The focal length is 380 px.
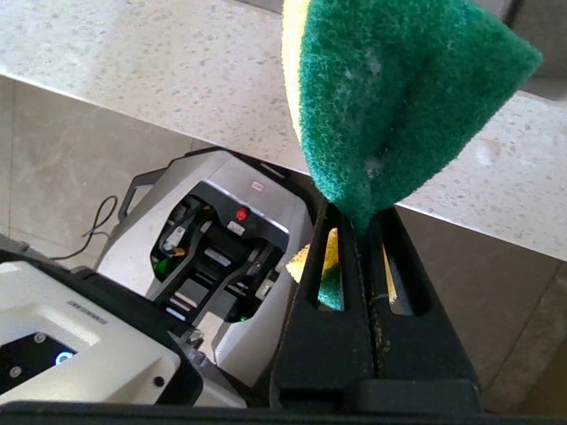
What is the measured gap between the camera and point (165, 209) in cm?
112.0

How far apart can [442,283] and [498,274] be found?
0.688ft

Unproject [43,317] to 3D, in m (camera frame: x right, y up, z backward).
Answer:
(-0.220, -0.097, -0.369)

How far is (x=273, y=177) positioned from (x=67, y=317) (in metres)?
0.743

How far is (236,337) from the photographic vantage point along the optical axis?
48.46 inches

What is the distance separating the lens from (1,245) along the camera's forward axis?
427mm

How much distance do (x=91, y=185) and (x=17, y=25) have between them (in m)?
1.339

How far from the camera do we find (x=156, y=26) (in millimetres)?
278

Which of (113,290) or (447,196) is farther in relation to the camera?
(113,290)

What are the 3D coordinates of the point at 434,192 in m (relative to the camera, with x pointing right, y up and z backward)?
(0.115, 0.015, -0.278)

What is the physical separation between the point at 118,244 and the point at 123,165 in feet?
1.261

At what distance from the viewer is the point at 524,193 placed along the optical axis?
262 mm

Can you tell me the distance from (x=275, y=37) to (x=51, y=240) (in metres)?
1.711

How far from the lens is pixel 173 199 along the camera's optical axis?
43.62 inches

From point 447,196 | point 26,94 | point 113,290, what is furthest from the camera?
point 26,94

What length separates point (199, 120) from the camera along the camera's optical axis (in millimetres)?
296

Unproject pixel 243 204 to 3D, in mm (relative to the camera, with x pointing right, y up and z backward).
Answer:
(-109, 20, -1073)

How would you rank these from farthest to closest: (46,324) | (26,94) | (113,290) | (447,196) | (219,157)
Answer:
1. (26,94)
2. (219,157)
3. (113,290)
4. (46,324)
5. (447,196)

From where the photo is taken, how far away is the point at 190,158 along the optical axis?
1.064 metres

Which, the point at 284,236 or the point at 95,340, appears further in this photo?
the point at 284,236

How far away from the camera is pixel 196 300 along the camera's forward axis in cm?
102.5

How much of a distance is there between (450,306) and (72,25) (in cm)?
140.8
